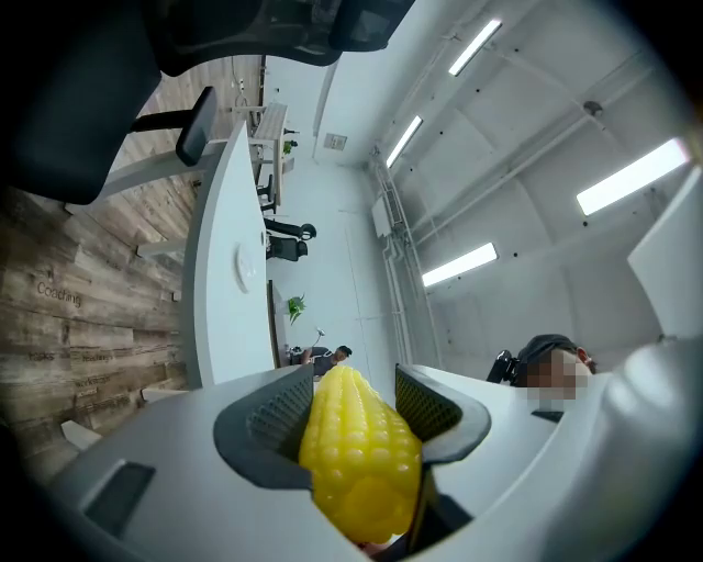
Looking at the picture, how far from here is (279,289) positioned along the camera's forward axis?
9.727 feet

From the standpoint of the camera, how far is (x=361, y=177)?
14.944 feet

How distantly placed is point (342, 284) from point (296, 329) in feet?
4.148

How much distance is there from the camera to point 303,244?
9.543 ft

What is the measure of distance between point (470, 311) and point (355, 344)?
2.236 m

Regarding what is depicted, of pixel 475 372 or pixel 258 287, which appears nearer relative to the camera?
pixel 258 287

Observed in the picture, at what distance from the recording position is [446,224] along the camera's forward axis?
9.481ft

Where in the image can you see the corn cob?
[357, 467]

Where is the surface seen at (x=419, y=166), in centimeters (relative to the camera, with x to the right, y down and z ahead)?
(143.6, -254.1, 308.1)

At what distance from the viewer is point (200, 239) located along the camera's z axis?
20.8 centimetres

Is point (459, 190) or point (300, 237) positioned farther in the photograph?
point (459, 190)

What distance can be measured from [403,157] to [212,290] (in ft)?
14.151

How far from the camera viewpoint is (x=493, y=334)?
220.0 cm

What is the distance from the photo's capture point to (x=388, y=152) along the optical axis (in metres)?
3.596

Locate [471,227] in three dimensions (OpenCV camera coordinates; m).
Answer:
(2.025, -0.929, 2.429)

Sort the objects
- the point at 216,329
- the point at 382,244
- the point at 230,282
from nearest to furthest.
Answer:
the point at 216,329, the point at 230,282, the point at 382,244

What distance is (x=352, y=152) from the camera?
158.97 inches

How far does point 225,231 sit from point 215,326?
0.192 metres
